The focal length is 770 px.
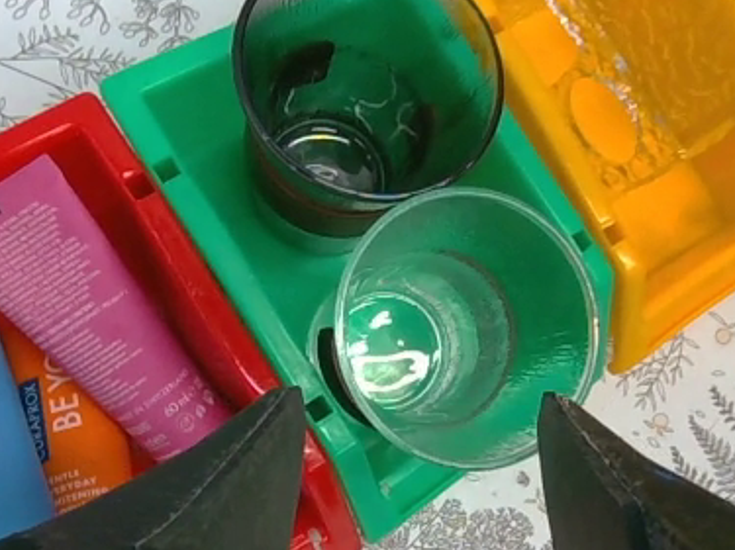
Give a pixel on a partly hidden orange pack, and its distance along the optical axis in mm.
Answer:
[81,458], 262 mm

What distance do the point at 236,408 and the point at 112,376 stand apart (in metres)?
0.042

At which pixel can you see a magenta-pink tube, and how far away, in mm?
[81, 321], 253 mm

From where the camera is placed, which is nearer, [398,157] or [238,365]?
[238,365]

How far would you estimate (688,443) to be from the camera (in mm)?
350

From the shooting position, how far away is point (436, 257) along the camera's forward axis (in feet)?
0.861

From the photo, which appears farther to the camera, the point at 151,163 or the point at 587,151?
the point at 587,151

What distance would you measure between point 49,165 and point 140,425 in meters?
0.088

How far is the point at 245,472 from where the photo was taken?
10.2 centimetres

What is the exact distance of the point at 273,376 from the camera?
0.242m

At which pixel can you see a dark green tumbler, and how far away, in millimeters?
(367, 77), 285 millimeters

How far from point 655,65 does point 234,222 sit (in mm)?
207

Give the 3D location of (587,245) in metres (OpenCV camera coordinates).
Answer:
(0.079, -0.011, 0.274)

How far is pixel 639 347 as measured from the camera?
31.4 cm

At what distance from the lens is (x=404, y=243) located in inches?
9.70

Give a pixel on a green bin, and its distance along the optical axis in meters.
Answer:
(191, 116), 0.262 meters

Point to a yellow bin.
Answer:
(679, 136)

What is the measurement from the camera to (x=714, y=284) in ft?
1.087

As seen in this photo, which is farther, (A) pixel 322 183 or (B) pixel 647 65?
(B) pixel 647 65

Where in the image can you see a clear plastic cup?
[453,333]

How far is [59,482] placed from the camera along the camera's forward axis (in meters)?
0.256

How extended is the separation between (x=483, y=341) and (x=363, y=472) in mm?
64

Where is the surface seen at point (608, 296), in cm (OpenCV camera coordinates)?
(8.8, 0.8, 27.6)
